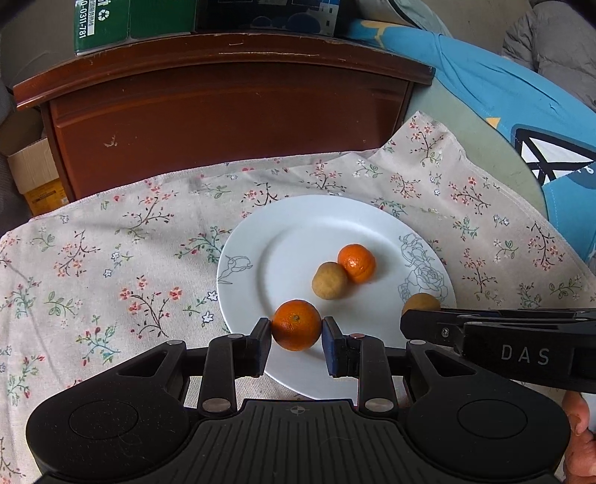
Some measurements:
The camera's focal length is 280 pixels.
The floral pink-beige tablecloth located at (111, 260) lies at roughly 208 millimetres from the camera.
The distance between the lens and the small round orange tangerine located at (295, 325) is 140 millimetres.
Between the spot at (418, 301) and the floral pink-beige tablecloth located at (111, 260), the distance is 250 millimetres.
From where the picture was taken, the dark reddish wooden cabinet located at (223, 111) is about 251 millimetres away.
